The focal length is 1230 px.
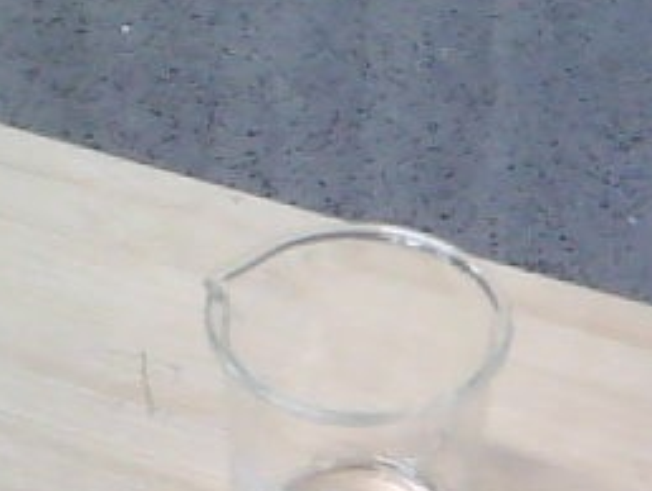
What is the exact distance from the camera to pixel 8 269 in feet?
1.00

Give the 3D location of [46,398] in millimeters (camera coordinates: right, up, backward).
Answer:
(-58, -32, -269)

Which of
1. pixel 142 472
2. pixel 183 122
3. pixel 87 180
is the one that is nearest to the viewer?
pixel 142 472

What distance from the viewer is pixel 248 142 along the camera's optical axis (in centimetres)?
38.7

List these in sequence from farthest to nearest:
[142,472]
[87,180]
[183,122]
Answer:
[183,122], [87,180], [142,472]

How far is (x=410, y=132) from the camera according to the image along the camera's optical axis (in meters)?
0.40

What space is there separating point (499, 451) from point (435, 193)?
0.13m

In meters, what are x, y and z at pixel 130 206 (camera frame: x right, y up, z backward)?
(-0.049, 0.009, -0.325)

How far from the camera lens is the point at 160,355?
0.28 metres

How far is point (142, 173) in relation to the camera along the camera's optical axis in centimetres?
33.8

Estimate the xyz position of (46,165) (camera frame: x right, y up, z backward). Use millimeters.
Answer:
(-71, 20, -339)

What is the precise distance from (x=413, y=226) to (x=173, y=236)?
0.07 metres

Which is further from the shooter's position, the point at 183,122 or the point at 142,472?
the point at 183,122

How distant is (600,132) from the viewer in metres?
0.40

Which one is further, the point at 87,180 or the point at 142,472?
the point at 87,180

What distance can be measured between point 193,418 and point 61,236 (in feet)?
0.24

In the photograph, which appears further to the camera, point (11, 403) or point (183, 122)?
point (183, 122)

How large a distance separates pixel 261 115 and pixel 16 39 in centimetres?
8.8

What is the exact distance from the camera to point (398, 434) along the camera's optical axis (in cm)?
19.1

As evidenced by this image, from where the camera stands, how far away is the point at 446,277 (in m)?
0.21

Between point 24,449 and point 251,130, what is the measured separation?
160mm

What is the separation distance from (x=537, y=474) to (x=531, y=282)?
0.07 m

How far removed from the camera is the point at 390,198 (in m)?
0.36
